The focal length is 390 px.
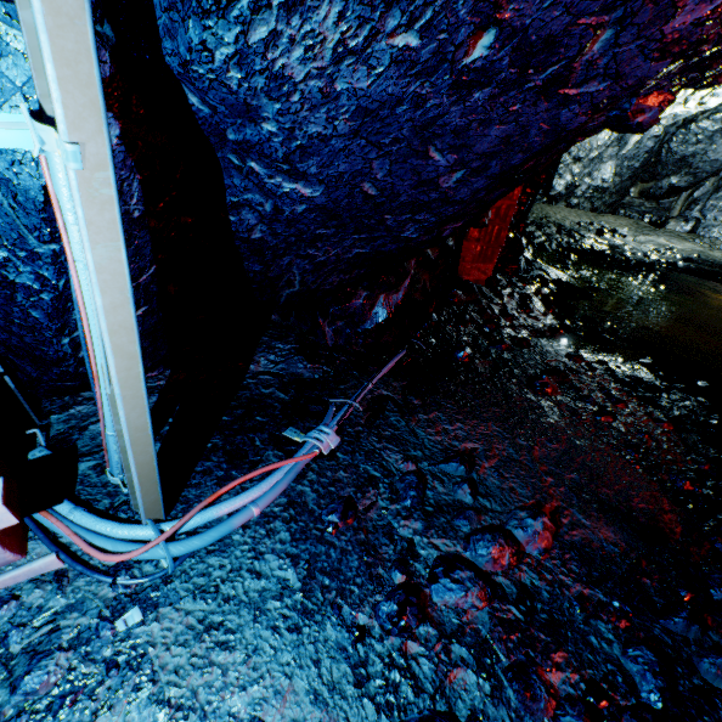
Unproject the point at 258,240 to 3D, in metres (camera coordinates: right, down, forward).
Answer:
(-0.63, -0.74, 2.35)

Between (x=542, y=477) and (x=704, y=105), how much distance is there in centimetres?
1055

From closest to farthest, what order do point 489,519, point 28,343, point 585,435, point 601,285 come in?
point 28,343
point 489,519
point 585,435
point 601,285

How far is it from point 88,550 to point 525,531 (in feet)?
7.99

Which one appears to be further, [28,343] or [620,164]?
[620,164]

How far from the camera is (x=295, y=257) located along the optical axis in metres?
2.63

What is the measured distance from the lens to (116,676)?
5.42 ft

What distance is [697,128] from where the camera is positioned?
451 inches

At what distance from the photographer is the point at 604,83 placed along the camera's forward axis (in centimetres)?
136

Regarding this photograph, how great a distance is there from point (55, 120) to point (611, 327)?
672 centimetres

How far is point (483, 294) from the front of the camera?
18.3ft

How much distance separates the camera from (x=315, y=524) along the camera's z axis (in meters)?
2.35

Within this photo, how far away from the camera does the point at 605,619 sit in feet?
7.10

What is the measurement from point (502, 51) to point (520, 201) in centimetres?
516

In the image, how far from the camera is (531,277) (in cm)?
661

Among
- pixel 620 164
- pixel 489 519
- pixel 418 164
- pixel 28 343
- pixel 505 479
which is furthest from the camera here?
pixel 620 164

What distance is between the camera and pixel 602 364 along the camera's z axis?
476cm

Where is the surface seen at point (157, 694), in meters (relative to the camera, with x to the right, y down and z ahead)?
(-0.84, 1.38, 1.62)

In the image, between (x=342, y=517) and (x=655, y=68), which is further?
(x=342, y=517)

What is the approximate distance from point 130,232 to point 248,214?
1.98ft

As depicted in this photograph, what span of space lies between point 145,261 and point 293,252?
875 mm

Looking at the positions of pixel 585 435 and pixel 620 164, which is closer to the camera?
pixel 585 435

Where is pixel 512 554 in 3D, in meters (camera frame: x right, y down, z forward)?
(0.89, 1.14, 2.31)
